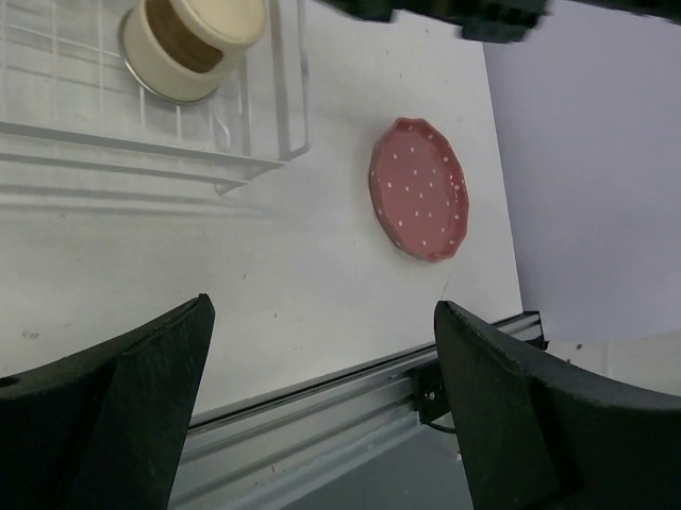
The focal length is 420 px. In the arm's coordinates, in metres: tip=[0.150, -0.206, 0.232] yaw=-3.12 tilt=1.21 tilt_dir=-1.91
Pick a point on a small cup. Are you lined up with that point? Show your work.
Small cup: at (181, 45)
Going straight down, the gripper lands at: (128, 319)
Offset right in the picture: about -0.015 m (measured parallel to the ground, though from here the point appears right of the landing spot)
Offset up in the picture: about 0.166 m
Picture right, in the arm's axes = (cos(yaw), sin(yaw)) = (cos(-3.12), sin(-3.12)) = (-1.000, -0.022)
Picture up, in the arm's axes = (-sin(yaw), cos(yaw)) = (0.022, -1.000)
Move = offset right * picture right + offset up * picture up = -0.015 * (-1.000, -0.022) + 0.166 * (0.022, -1.000) = (0.019, -0.166) m
Target = tip + move = (0.150, -0.206) + (0.019, -0.166) = (0.169, -0.372) m
Distance to move = sqrt(0.019^2 + (-0.166)^2) = 0.167 m
Lined up (within 0.02 m)? 0.167 >= 0.02, so no
